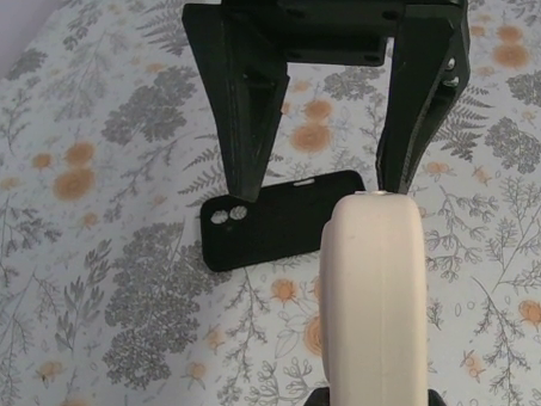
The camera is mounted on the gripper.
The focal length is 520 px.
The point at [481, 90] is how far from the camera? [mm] approximately 534 millimeters
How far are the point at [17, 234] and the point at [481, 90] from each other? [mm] approximately 483 millimeters
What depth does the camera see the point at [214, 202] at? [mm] approximately 503 millimeters
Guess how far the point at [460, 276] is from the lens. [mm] approximately 410 millimeters
